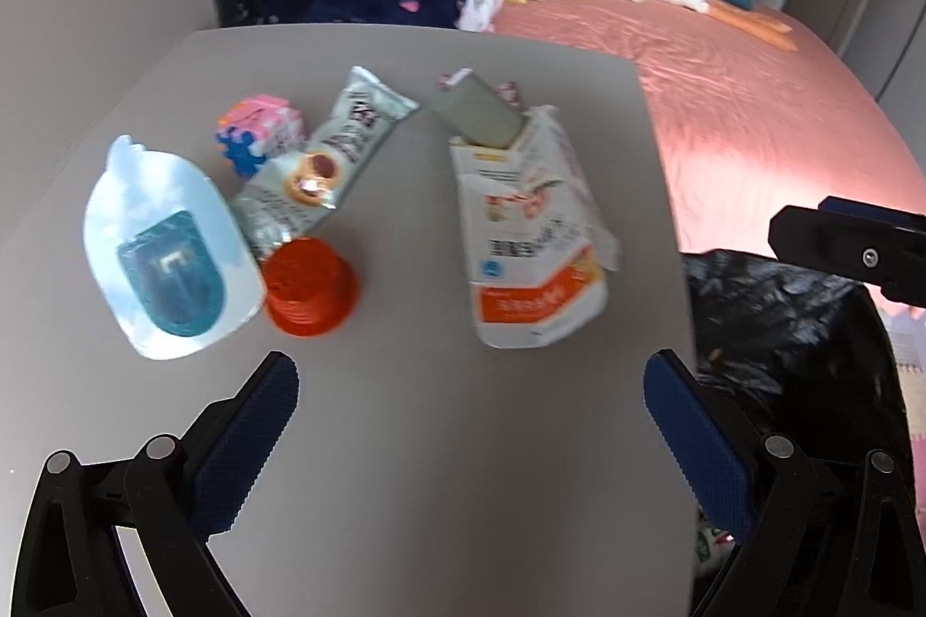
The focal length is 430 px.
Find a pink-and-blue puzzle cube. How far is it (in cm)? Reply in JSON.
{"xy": [258, 132], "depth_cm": 21.1}
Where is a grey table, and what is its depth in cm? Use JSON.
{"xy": [403, 429], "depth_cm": 16.5}
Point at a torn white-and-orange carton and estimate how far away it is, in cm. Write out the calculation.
Location: (531, 250)
Edge pixels: (462, 240), (600, 216)
Size in pixels = √((600 - 462)² + (240 - 216)²) = 140 px
True size ≈ 6.6 cm
Distance from the camera = focal length · true size / size in pixels = 430 · 6.6 / 140 = 20.3 cm
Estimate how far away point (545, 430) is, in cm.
16.8
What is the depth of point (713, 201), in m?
0.813
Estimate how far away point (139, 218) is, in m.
0.144
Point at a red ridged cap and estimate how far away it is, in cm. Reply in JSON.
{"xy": [310, 288], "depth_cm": 16.5}
